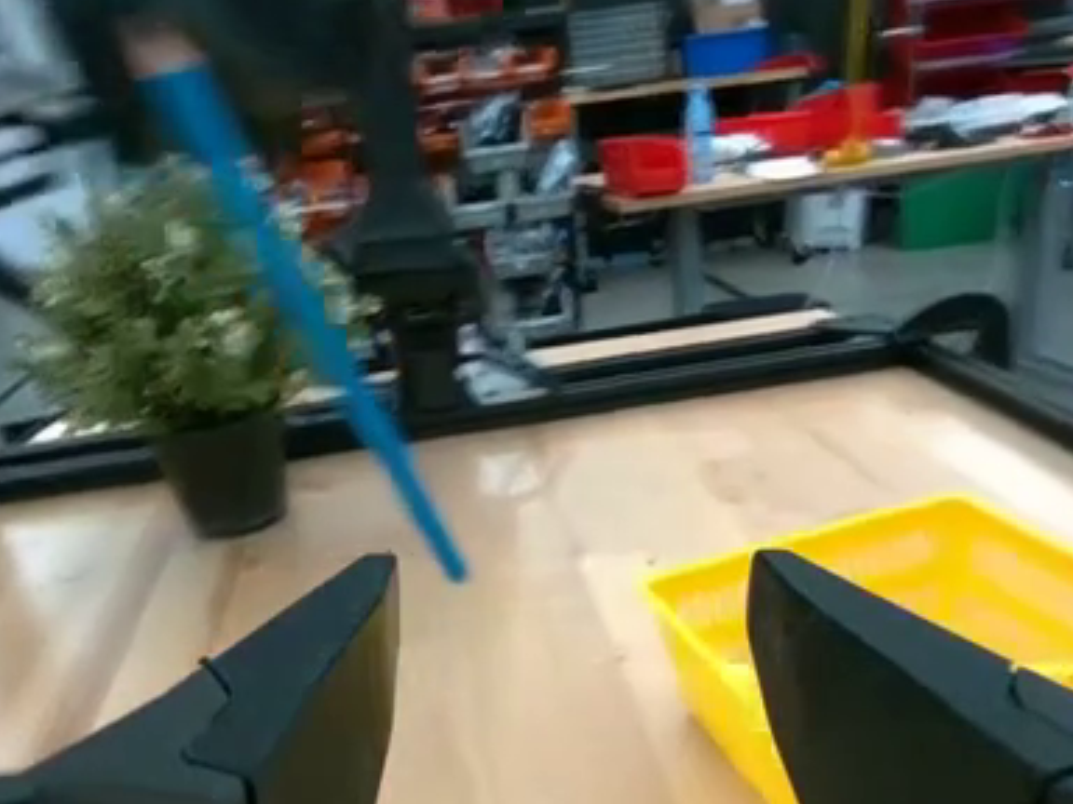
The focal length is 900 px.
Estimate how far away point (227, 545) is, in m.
0.547
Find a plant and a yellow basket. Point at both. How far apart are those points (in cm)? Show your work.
Plant: pixel (160, 355), depth ≈ 47.8 cm
Yellow basket: pixel (937, 554), depth ≈ 37.6 cm
Offset across the image ≈ 37.4 cm
Depth offset = 47.8 - 37.6 = 10.2 cm
Straight-line distance = sqrt(offset across the image^2 + depth offset^2) = sqrt(37.4^2 + 10.2^2) = 38.8 cm
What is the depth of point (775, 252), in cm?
470.6
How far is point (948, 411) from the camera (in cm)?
60.5
